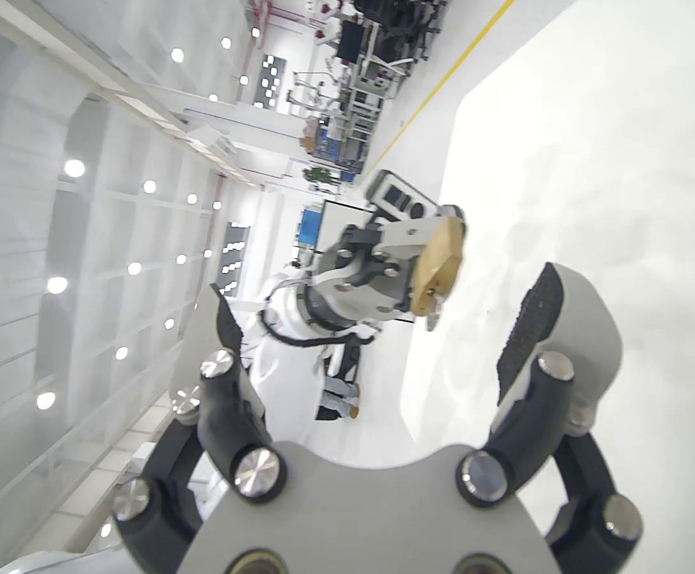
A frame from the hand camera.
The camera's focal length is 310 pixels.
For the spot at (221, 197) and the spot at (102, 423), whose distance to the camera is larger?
the spot at (221, 197)

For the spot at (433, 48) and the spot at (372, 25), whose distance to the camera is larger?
the spot at (372, 25)

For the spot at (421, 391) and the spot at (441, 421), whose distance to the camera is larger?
the spot at (421, 391)

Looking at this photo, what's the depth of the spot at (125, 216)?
~4.12 m

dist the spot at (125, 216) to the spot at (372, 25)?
~4.37 m

